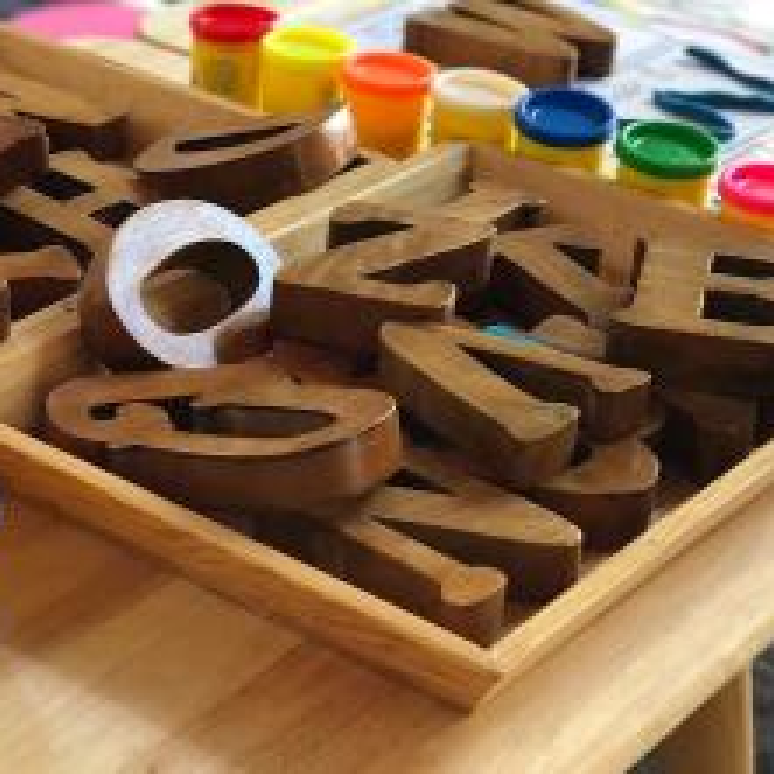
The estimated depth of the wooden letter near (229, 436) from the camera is 1.26 m.
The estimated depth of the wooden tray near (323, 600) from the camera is 1.17 m.
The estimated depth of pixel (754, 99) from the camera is 1.71 m.
